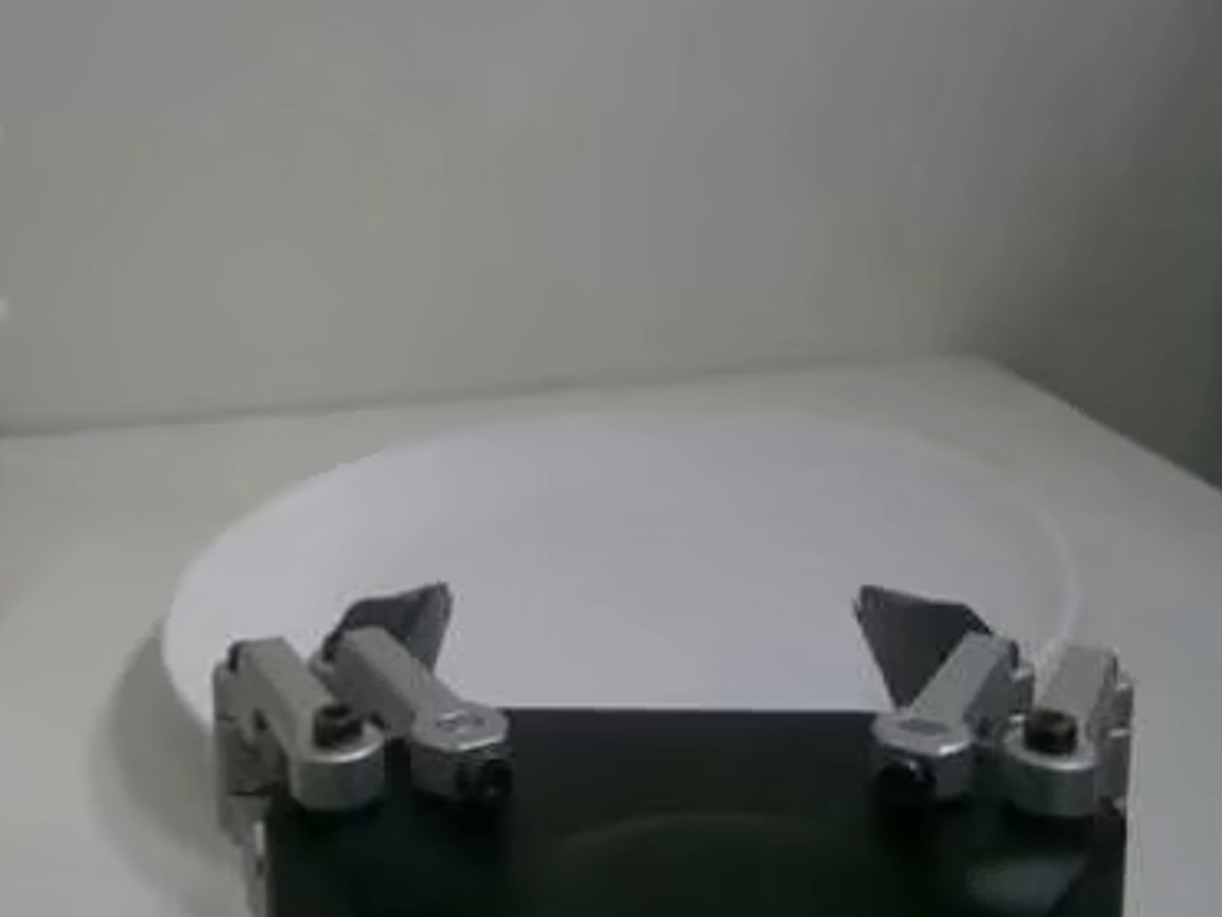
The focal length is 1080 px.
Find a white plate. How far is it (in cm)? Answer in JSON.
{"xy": [655, 547], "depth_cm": 45.6}
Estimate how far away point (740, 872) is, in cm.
12.8
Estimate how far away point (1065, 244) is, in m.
0.746
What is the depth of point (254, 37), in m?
0.645
